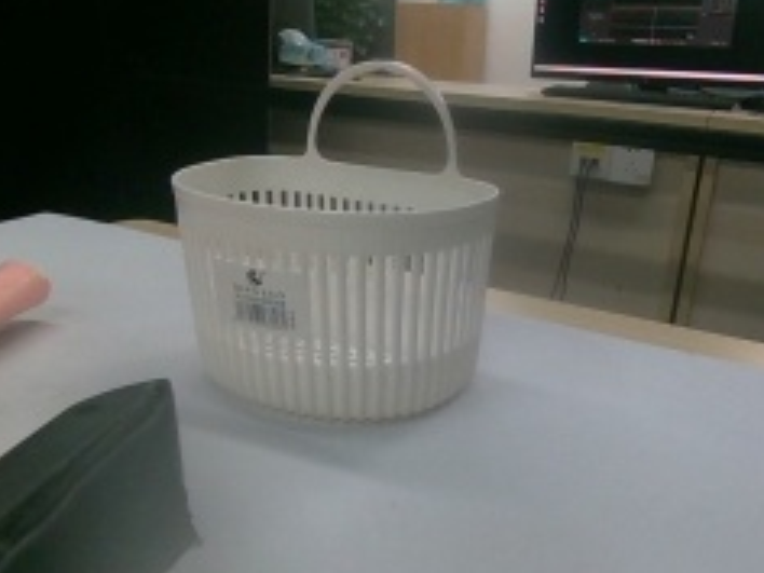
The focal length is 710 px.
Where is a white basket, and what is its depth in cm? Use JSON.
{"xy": [335, 250], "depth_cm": 28.8}
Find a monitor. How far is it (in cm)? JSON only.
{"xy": [645, 27], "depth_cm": 166.6}
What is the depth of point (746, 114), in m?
1.373
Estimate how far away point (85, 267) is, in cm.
52.1
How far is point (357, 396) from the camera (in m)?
0.319
